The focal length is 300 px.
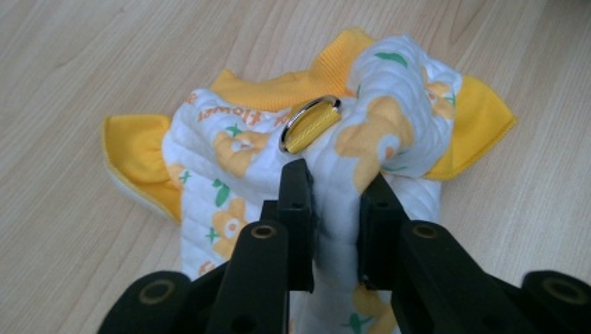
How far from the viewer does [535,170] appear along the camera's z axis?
18.0 cm

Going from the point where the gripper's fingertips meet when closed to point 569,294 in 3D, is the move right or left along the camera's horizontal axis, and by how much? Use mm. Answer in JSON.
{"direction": "right", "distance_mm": 40}

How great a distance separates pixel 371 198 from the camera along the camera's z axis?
8.0 centimetres

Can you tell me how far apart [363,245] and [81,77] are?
0.211 m

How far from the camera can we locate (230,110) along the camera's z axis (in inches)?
5.78

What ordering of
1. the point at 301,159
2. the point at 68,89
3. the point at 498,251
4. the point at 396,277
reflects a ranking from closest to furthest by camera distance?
the point at 396,277
the point at 301,159
the point at 498,251
the point at 68,89

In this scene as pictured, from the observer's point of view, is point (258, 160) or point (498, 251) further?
point (498, 251)

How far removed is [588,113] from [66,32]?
0.344m

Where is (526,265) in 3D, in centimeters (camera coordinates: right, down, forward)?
(13.1, 5.6, 16.9)

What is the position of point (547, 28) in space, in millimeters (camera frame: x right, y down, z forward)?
(169, -92, 200)

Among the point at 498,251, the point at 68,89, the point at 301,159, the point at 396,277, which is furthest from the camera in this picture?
the point at 68,89

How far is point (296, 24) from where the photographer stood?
7.98 inches

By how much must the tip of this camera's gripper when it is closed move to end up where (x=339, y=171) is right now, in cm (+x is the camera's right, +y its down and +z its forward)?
(0.2, -0.5, -2.7)

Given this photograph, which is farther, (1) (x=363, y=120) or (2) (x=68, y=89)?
(2) (x=68, y=89)

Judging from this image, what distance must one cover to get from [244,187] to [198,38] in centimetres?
12.8

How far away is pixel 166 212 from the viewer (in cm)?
16.2

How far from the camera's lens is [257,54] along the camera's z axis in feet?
0.651

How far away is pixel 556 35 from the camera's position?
0.653 ft

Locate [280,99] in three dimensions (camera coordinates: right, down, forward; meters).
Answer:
(-0.007, -0.035, 0.160)

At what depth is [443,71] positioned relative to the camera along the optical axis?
0.475ft

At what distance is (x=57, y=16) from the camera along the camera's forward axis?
206 millimetres

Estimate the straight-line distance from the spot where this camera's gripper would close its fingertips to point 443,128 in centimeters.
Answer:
5.3

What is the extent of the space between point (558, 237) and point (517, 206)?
2.7 centimetres

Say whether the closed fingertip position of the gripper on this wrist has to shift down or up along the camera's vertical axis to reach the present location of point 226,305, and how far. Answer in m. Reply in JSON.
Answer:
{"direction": "down", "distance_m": 0.017}

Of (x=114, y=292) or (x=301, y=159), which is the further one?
(x=114, y=292)

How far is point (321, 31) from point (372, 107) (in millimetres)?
131

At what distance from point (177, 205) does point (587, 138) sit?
0.248 meters
